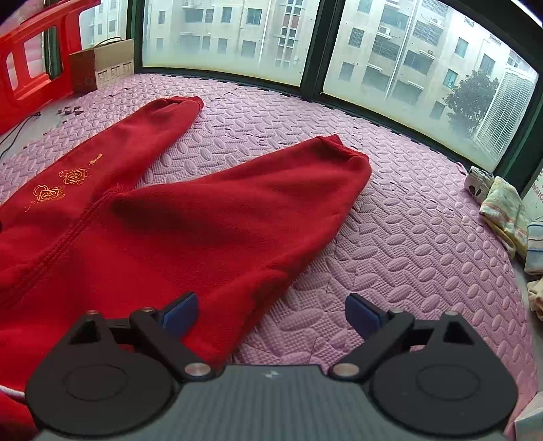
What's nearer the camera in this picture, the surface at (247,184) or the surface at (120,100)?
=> the surface at (247,184)
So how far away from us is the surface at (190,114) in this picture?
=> 13.7 inches
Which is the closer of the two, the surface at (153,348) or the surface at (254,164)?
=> the surface at (153,348)
